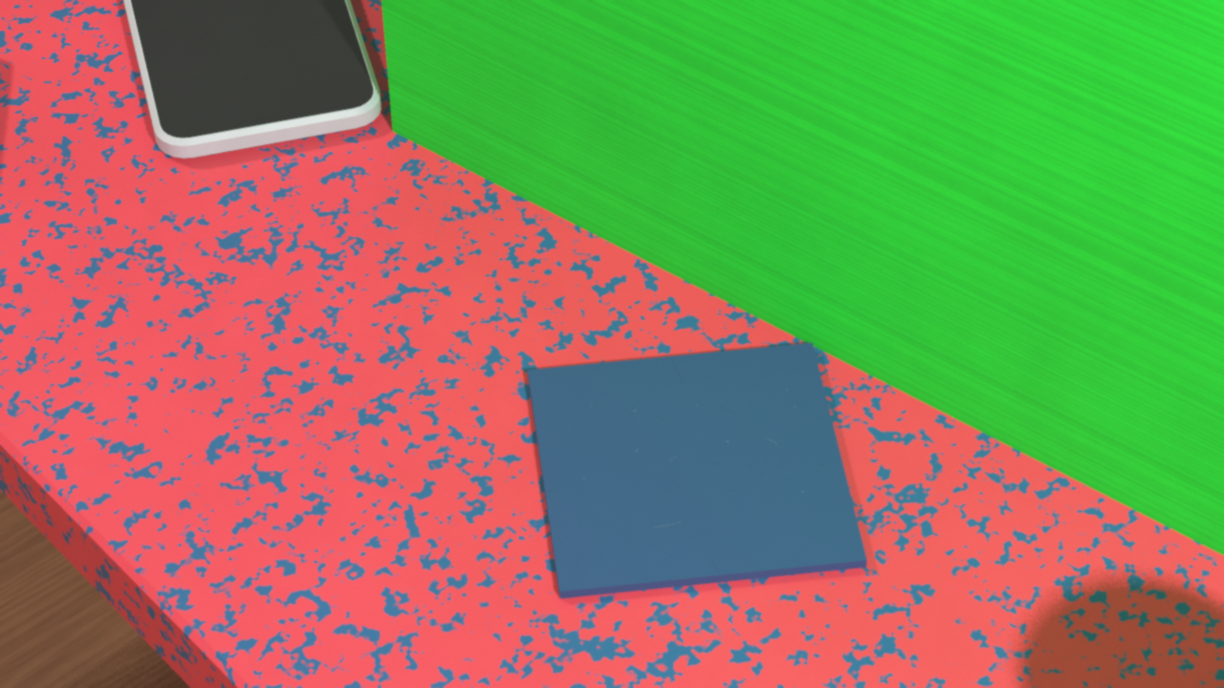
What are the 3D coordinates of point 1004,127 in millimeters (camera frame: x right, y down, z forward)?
(99, -55, 691)

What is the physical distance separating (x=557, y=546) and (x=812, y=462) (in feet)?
0.251

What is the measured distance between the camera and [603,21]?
2.508 ft

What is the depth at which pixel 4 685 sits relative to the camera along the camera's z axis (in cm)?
148.3

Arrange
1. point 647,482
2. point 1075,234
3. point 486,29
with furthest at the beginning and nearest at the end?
point 486,29, point 647,482, point 1075,234

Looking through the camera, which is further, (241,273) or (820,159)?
(241,273)

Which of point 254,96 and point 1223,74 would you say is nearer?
point 1223,74

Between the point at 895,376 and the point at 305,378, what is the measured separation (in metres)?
0.169

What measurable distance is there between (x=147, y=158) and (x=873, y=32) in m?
0.262

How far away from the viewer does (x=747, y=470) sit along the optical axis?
29.68 inches

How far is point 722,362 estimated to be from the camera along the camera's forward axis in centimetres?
78.3

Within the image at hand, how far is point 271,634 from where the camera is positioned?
71.8cm

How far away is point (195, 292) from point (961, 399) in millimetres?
228

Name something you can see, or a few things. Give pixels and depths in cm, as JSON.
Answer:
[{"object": "tile", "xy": [691, 471], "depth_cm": 75.4}]

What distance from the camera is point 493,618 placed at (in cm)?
72.1

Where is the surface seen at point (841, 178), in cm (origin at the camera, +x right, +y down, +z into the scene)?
(6.2, -4.5, 74.1)

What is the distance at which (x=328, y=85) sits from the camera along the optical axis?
0.864 m

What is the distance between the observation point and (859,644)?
0.714 metres
